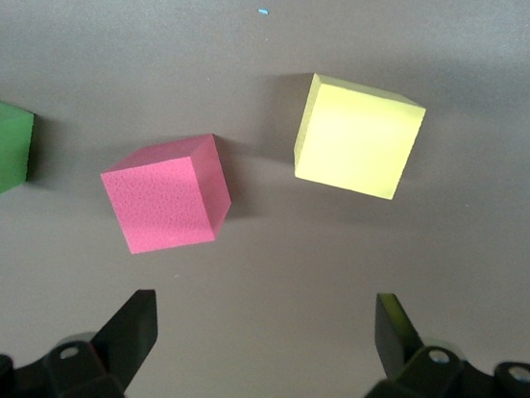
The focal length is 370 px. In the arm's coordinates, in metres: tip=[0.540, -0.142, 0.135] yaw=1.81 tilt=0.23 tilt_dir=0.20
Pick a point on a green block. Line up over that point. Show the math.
Green block: at (6, 126)
Spot straight below the gripper: (278, 194)
Error right in the image ≈ -0.186 m
Error up in the image ≈ 0.063 m
Image right, in the arm's axes = (cos(yaw), sin(yaw)) = (cos(1.81), sin(1.81)) = (-0.237, 0.972)
Image up, in the arm's axes = (-sin(yaw), cos(yaw)) = (-0.972, -0.237)
Move = error right × image right + error up × image up = -0.186 × (-0.237, 0.972) + 0.063 × (-0.972, -0.237) = (-0.017, -0.196) m
Target = tip + move = (0.540, -0.142) + (-0.017, -0.196) = (0.523, -0.338) m
Distance to move = √((-0.017)² + (-0.196)²) = 0.197 m
Already lined up (within 0.02 m)? 0.197 ≥ 0.02, so no
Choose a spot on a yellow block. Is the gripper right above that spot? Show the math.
Yellow block: at (358, 129)
Spot straight below the gripper: (278, 194)
Error right in the image ≈ 0.052 m
Error up in the image ≈ 0.065 m
Image right, in the arm's axes = (cos(yaw), sin(yaw)) = (cos(1.81), sin(1.81)) = (-0.237, 0.972)
Image up, in the arm's axes = (-sin(yaw), cos(yaw)) = (-0.972, -0.237)
Move = error right × image right + error up × image up = 0.052 × (-0.237, 0.972) + 0.065 × (-0.972, -0.237) = (-0.076, 0.035) m
Target = tip + move = (0.540, -0.142) + (-0.076, 0.035) = (0.464, -0.107) m
Distance to move = √((-0.076)² + 0.035²) = 0.084 m
Lined up (within 0.02 m)? 0.084 ≥ 0.02, so no
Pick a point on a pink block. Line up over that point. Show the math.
Pink block: at (168, 195)
Spot straight below the gripper: (278, 194)
Error right in the image ≈ -0.067 m
Error up in the image ≈ 0.022 m
Image right, in the arm's axes = (cos(yaw), sin(yaw)) = (cos(1.81), sin(1.81)) = (-0.237, 0.972)
Image up, in the arm's axes = (-sin(yaw), cos(yaw)) = (-0.972, -0.237)
Move = error right × image right + error up × image up = -0.067 × (-0.237, 0.972) + 0.022 × (-0.972, -0.237) = (-0.006, -0.070) m
Target = tip + move = (0.540, -0.142) + (-0.006, -0.070) = (0.534, -0.212) m
Distance to move = √((-0.006)² + (-0.070)²) = 0.070 m
Already lined up (within 0.02 m)? 0.070 ≥ 0.02, so no
